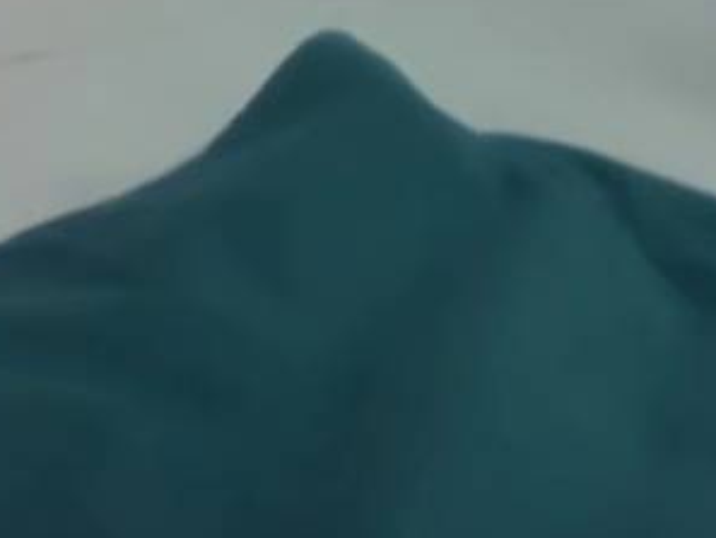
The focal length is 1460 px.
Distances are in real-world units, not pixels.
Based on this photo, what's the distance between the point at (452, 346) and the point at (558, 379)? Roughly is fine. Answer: 2 cm
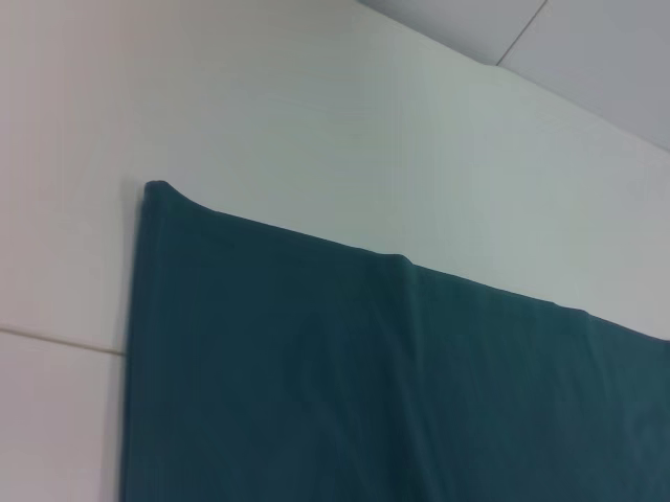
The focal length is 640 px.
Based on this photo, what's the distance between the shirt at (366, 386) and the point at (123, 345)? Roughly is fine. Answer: 14 cm
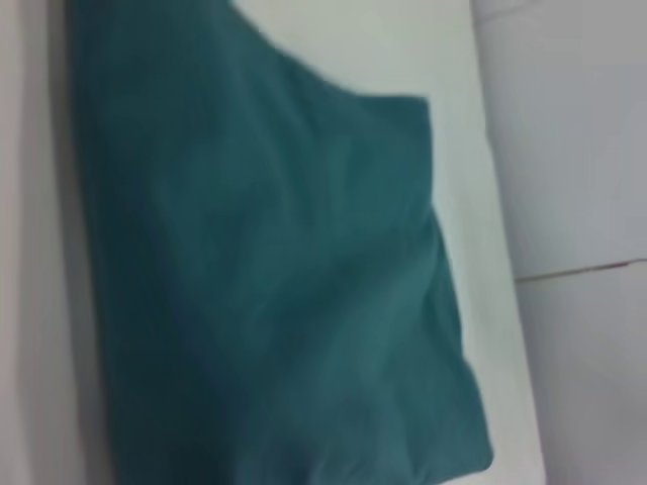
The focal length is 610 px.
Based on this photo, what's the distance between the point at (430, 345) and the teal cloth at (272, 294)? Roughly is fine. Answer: 16 cm
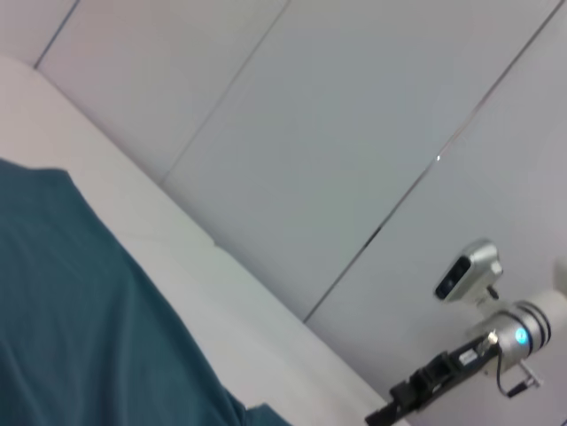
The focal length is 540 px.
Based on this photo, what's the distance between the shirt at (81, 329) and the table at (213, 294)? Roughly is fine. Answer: 29 cm
